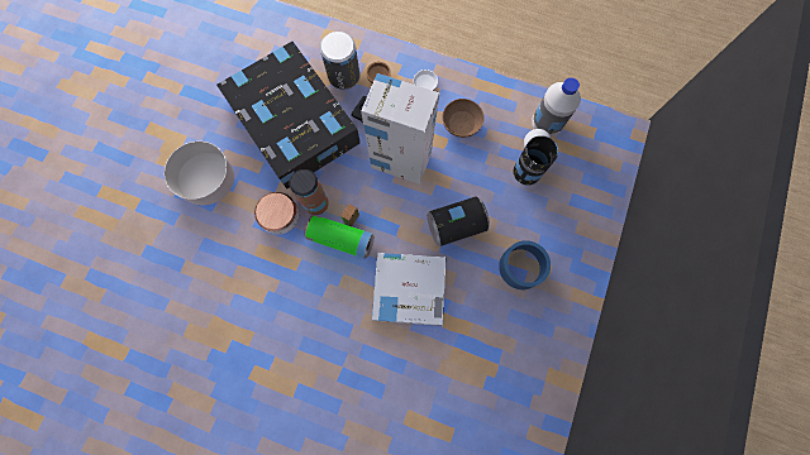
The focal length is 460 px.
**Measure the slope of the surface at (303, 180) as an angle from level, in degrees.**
0

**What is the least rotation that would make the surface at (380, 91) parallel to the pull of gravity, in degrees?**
90

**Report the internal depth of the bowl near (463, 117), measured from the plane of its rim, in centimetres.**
2.7

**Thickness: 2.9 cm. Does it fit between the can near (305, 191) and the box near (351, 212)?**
yes

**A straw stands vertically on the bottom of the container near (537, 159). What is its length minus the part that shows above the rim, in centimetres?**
11.0

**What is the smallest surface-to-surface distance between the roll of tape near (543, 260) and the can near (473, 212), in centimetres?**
5.4

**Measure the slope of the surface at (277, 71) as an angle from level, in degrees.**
0

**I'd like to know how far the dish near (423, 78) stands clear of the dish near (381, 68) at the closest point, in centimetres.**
5.3

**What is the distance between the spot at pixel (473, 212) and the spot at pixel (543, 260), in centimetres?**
17.1

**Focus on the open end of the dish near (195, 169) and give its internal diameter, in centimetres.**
12.5

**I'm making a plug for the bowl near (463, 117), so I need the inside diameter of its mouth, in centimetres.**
8.7

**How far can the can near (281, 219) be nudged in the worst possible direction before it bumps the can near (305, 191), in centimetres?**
1.3

